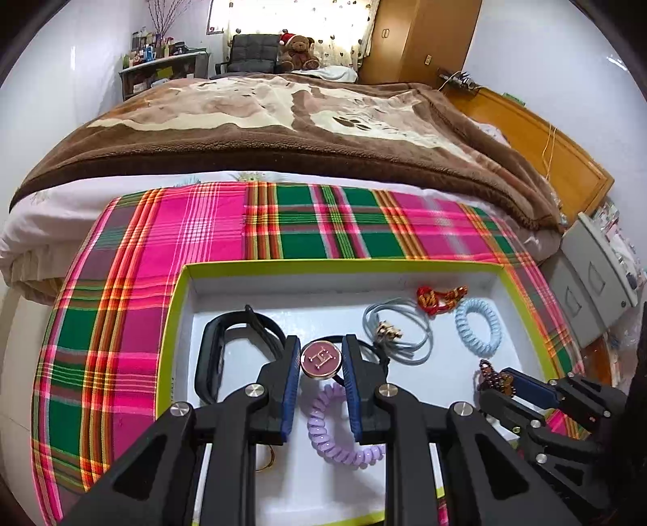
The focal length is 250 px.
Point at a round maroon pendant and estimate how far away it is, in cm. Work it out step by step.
Pixel: (322, 360)
Endpoints: (321, 339), (321, 380)
Apparent size = 380 - 339 = 41 px
Actual size ≈ 2.0 cm
Depth = focal length × actual size / apparent size = 250 × 2.0 / 41 = 12.2 cm
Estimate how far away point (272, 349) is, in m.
0.138
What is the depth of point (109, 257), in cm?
16.5
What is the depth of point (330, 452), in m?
0.111
